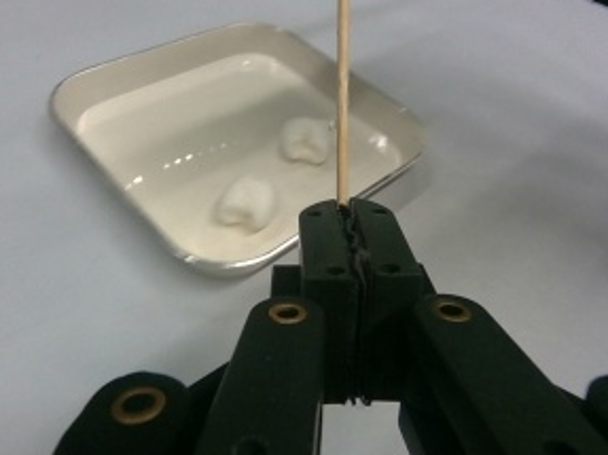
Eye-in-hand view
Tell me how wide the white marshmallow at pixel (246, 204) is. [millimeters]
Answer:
25 millimeters
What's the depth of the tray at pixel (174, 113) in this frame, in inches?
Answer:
9.9 inches
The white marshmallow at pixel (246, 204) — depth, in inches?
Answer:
8.4 inches
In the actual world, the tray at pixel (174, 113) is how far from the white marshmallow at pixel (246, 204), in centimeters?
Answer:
7.9 centimeters
